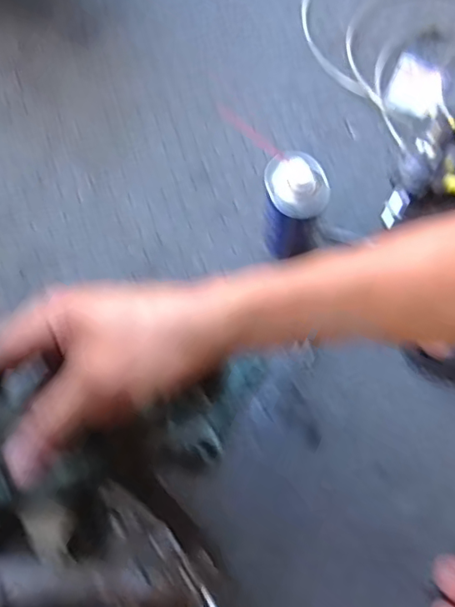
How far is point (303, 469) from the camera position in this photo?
653 millimetres

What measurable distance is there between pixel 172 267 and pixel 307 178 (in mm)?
236

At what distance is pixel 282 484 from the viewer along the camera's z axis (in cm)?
64.9

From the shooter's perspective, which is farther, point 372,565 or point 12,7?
point 12,7

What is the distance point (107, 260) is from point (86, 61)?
0.322m

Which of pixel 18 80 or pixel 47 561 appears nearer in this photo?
pixel 47 561

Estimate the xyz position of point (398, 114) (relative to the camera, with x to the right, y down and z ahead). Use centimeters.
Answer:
(25.1, -27.7, 76.6)

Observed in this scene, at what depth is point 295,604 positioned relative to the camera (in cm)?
63.1

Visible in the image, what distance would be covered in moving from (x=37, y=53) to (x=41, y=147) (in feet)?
0.522

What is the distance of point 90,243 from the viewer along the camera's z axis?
0.735 metres

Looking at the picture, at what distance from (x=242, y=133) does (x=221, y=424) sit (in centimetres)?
38.7

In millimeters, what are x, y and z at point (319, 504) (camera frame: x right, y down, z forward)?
(102, 209, 649)

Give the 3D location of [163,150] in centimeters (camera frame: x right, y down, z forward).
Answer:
(-8.9, -21.7, 76.3)

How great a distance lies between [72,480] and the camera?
33.1 cm

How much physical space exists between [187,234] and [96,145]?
19.1cm

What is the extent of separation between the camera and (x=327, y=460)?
65.9 centimetres

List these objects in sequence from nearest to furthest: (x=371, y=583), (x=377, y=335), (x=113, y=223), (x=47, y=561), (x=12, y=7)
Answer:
1. (x=47, y=561)
2. (x=377, y=335)
3. (x=371, y=583)
4. (x=113, y=223)
5. (x=12, y=7)

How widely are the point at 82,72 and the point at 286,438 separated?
0.584 metres

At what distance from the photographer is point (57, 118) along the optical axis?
2.555 ft

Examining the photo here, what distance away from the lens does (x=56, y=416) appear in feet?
1.048

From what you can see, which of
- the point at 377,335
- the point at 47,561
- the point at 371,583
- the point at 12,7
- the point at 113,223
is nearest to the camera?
the point at 47,561

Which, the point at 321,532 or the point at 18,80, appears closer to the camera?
the point at 321,532

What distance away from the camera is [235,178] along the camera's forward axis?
74.4 centimetres
